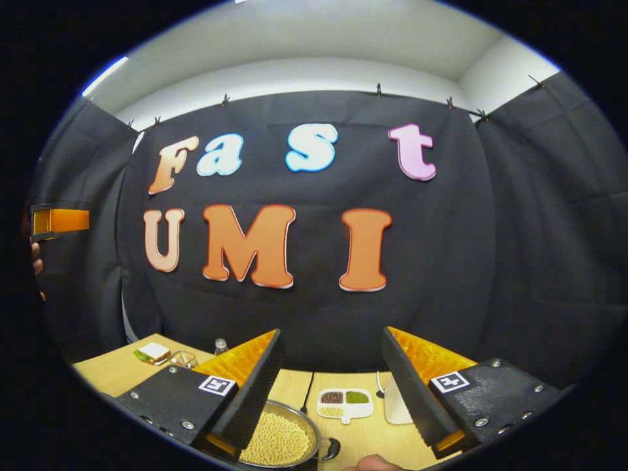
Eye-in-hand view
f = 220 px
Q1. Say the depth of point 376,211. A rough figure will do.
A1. roughly 62 cm

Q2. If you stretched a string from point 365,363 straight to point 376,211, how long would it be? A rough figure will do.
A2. roughly 61 cm

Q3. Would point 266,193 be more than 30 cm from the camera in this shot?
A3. yes

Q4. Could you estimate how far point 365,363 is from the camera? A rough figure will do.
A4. roughly 60 cm

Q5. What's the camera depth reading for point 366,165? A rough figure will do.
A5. roughly 63 cm

